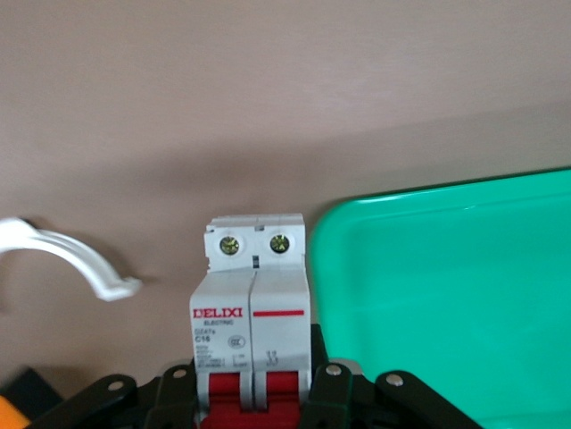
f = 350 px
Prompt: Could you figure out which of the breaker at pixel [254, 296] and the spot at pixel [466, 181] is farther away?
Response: spot at pixel [466, 181]

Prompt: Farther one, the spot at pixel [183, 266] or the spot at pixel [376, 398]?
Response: spot at pixel [183, 266]

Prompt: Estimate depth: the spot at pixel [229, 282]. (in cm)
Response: 12.0

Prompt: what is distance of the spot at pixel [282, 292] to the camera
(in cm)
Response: 11.2

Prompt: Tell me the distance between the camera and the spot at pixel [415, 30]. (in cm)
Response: 22.6

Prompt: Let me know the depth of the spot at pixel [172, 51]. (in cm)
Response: 23.2

